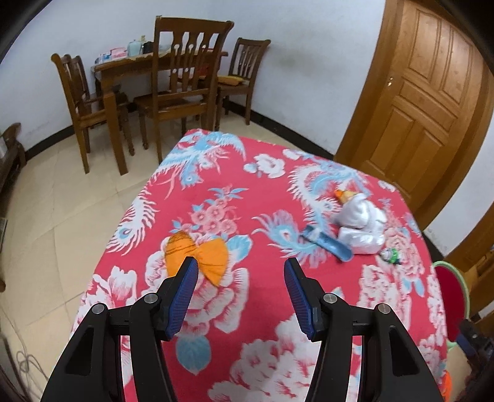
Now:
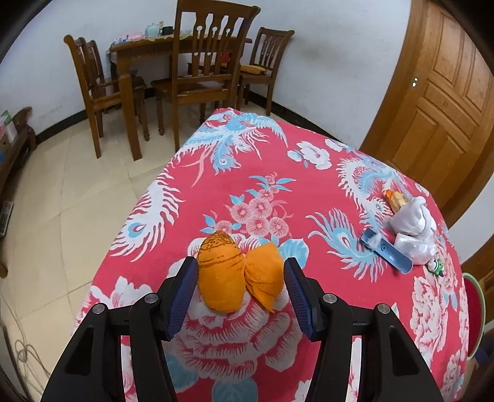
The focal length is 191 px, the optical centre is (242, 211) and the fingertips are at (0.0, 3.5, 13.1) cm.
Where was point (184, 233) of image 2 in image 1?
[158, 234]
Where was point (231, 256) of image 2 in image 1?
[187, 246]
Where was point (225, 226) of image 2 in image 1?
[187, 227]
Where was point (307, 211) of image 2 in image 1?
[253, 214]
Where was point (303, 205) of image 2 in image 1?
[251, 208]
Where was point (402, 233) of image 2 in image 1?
[346, 227]
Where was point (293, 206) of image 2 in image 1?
[243, 210]
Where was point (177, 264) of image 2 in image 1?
[153, 256]
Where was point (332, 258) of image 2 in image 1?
[272, 249]
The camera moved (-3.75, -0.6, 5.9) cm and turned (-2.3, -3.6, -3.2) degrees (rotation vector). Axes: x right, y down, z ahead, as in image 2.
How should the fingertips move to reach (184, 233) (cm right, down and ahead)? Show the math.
Same point in image 1: (158, 234)
Lens distortion: too large to triangulate
Estimated depth ≈ 15.6 cm
Right of the camera ≈ -5.0 cm
Down from the camera ≈ 1.9 cm
Offset = (right, down, depth) - fingertips = (-5.0, 1.9, 15.6) - (0.0, 3.5, 13.1) = (-5.0, -1.6, 2.5) cm
If I closed now, would that point be between the fingertips? no
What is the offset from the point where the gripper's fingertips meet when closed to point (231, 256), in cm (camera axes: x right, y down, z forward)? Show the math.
Same point in image 1: (187, 246)
Lens distortion: too large to triangulate
Estimated depth ≈ 12.4 cm
Right of the camera = (x - centre x) · depth / focal length = (231 - 242) · 12.4 / 191 = -0.7 cm
Down from the camera = (y - centre y) · depth / focal length = (256 - 211) · 12.4 / 191 = 2.9 cm
Offset = (right, down, depth) - fingertips = (-0.7, 2.9, 12.4) - (0.0, 3.5, 13.1) = (-0.7, -0.6, -0.7) cm
If I closed now, would that point be between the fingertips? yes
